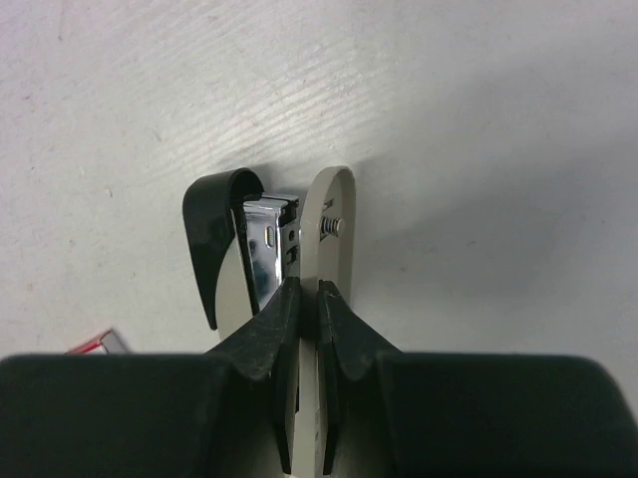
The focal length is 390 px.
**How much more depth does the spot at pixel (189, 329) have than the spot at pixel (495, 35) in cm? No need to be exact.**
6

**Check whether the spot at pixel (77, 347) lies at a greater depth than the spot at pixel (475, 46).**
yes

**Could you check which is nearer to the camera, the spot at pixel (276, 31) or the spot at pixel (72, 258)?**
spot at pixel (276, 31)

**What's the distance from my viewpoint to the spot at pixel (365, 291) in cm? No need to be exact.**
17

